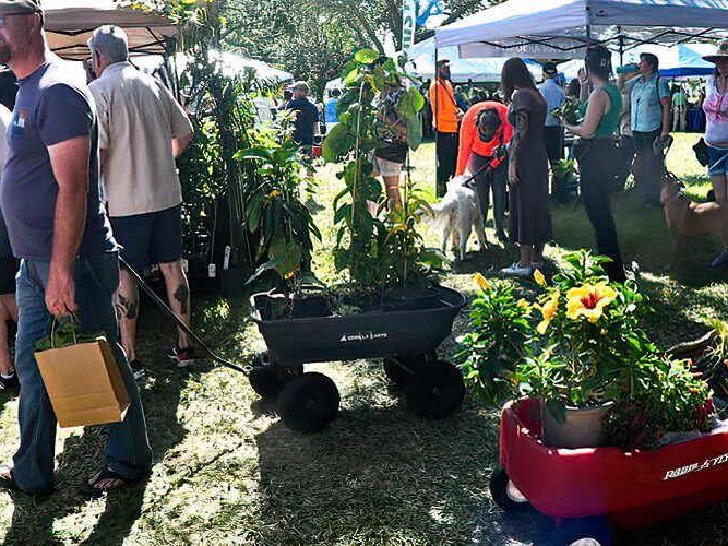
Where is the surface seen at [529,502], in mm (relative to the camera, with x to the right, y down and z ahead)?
(559, 773, 3530)

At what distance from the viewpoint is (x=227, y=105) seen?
23.1ft

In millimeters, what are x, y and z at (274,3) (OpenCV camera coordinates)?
(-3534, -10795, 43060)

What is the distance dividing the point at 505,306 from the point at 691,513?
103 cm

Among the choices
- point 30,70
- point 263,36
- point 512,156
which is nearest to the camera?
point 30,70

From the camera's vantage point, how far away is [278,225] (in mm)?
5128

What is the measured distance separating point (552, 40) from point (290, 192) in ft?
28.5

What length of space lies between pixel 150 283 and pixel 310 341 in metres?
2.82

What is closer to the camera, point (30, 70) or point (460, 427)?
point (30, 70)

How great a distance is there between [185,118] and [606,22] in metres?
4.25

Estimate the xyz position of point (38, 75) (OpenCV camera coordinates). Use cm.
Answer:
(-112, -68, 378)

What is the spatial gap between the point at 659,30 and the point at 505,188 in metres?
3.94

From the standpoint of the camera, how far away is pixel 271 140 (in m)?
6.46

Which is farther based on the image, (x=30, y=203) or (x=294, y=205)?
(x=294, y=205)

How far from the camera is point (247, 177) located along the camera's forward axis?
6.95 metres

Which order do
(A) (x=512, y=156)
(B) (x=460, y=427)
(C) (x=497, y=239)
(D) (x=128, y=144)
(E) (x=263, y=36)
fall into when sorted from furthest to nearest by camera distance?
(E) (x=263, y=36), (C) (x=497, y=239), (A) (x=512, y=156), (D) (x=128, y=144), (B) (x=460, y=427)

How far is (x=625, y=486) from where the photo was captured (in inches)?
124

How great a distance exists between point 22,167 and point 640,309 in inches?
86.4

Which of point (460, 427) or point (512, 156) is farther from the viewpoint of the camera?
point (512, 156)

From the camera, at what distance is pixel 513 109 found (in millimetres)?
7264

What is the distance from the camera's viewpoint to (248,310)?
705 centimetres

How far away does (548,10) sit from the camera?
901 centimetres

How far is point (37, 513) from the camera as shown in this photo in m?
4.09
